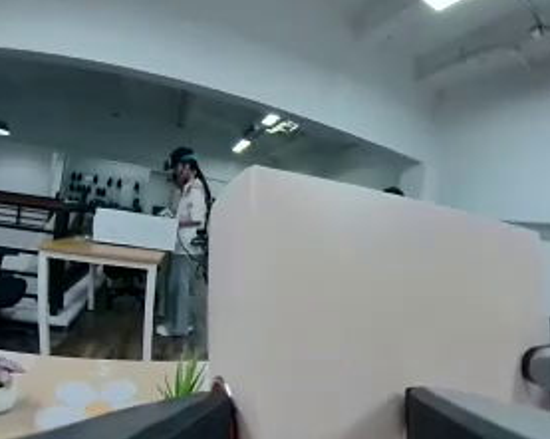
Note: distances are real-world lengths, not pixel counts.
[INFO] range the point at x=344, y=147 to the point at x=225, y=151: 265.8 centimeters.
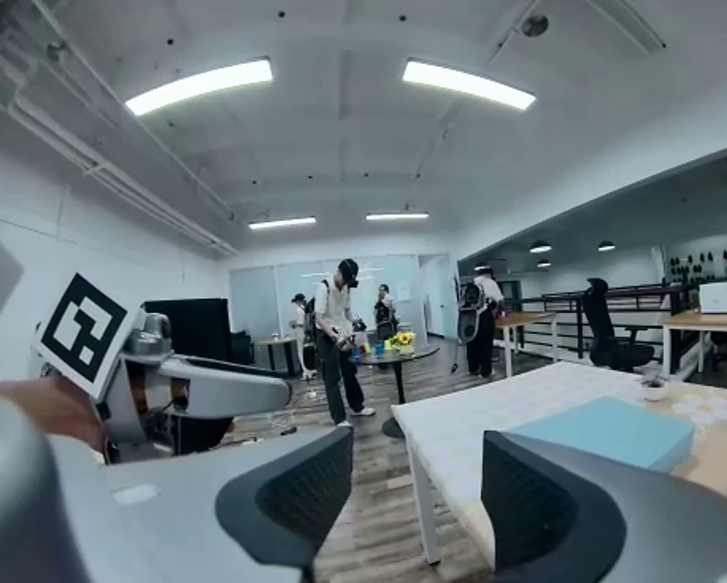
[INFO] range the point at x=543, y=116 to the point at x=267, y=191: 486.8 centimeters.
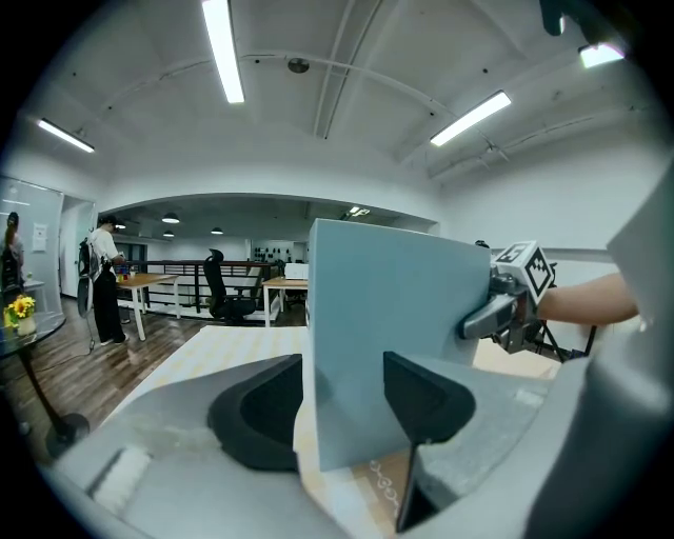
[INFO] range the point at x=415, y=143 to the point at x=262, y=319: 401.7 centimeters.
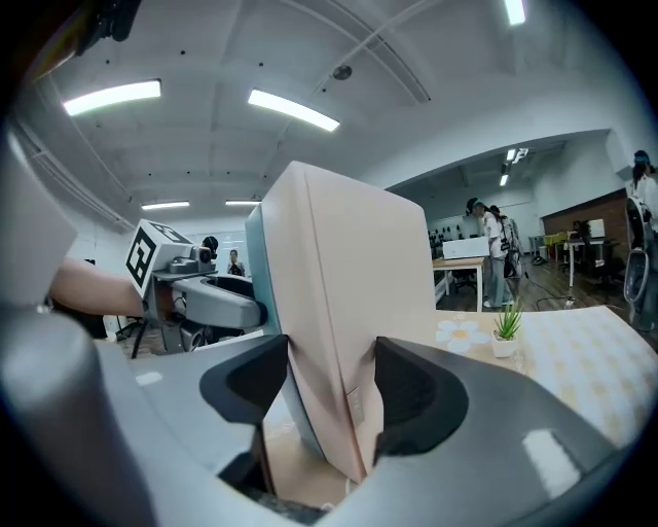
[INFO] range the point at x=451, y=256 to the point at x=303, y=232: 242.5 centimeters.
